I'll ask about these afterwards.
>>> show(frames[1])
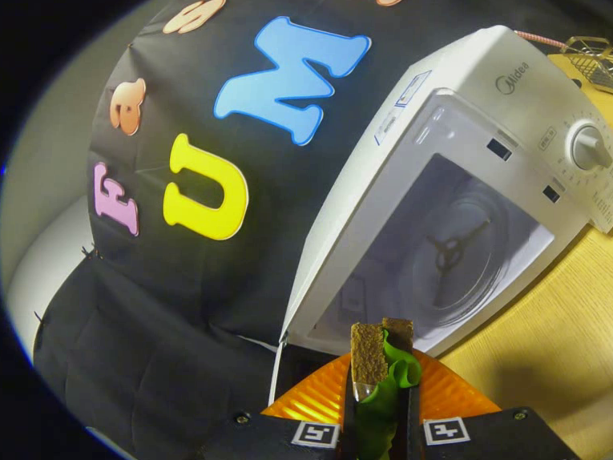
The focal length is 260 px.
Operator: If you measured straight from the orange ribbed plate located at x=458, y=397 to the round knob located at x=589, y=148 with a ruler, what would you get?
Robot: 19.7 centimetres
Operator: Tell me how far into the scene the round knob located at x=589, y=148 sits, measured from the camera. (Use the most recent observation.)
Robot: 8.9 centimetres
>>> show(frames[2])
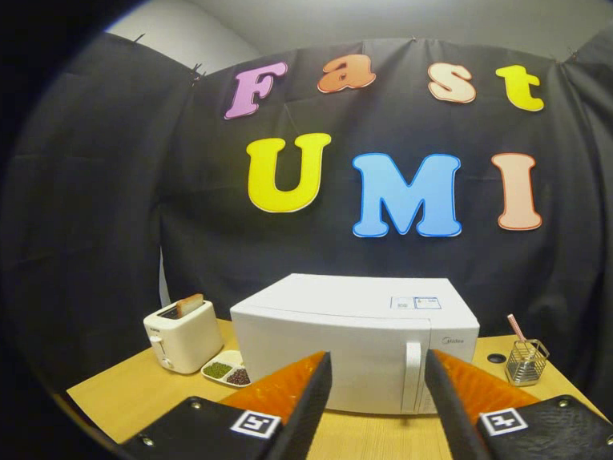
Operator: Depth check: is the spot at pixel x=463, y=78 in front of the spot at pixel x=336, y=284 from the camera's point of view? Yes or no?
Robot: No
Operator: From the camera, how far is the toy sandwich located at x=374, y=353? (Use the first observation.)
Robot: 10.5 centimetres
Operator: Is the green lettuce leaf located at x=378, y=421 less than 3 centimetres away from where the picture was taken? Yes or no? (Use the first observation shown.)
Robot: No
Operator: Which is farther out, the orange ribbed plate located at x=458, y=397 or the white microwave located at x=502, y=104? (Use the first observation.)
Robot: The white microwave
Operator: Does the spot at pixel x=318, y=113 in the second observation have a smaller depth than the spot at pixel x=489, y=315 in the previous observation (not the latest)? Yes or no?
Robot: No
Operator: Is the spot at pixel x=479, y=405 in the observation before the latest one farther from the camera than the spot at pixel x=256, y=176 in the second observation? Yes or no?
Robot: No
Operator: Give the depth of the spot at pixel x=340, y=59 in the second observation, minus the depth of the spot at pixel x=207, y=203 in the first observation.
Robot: 12.1 centimetres
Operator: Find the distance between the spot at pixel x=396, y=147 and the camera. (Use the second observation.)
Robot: 79.0 centimetres
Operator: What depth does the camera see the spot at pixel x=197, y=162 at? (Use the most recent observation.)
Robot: 106.4 centimetres
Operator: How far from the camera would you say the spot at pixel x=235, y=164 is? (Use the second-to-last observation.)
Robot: 69.0 centimetres
